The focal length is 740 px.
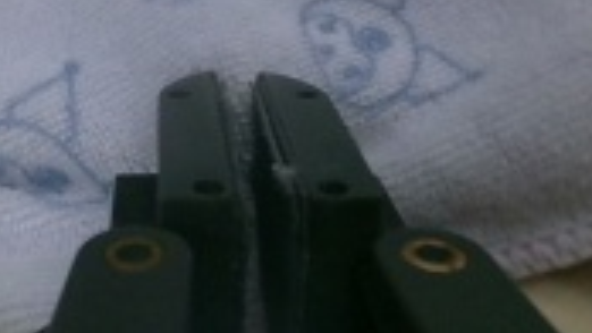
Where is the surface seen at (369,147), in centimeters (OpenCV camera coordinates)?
(1.0, -0.3, 11.4)

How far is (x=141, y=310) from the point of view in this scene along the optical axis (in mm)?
62

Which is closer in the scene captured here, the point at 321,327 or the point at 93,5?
the point at 321,327

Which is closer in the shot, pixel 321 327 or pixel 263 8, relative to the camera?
pixel 321 327

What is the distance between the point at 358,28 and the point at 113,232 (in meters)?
0.065

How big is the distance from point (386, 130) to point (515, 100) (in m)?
0.018

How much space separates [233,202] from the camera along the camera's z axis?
79 mm

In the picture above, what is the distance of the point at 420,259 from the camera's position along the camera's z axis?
0.074 metres

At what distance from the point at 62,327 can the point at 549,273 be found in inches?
3.29

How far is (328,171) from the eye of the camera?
0.084 metres

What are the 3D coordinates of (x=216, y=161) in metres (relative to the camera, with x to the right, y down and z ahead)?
(-0.009, -0.001, 0.085)

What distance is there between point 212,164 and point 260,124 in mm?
17

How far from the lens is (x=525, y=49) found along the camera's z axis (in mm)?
115

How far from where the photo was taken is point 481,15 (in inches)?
4.72

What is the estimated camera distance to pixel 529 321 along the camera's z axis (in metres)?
0.066

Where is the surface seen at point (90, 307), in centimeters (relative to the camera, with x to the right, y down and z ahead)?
(-1.7, 1.2, 6.1)

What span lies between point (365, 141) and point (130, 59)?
0.042 meters

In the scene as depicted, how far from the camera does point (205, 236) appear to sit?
0.078m

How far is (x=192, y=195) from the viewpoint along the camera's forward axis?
0.256 feet

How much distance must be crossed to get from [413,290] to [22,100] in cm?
7.8
